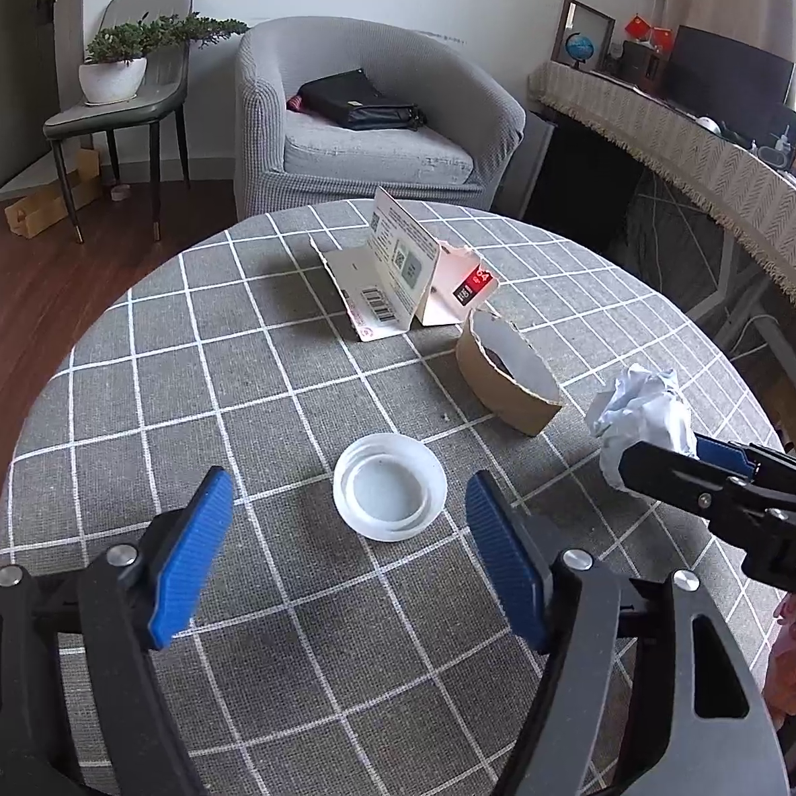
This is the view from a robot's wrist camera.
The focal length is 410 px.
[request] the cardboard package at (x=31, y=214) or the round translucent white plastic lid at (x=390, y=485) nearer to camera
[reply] The round translucent white plastic lid
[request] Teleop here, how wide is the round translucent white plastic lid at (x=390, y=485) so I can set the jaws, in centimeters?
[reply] 4.2 centimeters
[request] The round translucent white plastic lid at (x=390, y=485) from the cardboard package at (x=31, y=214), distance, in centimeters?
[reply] 160.1 centimeters
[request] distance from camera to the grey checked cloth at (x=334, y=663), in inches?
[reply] 4.1 inches
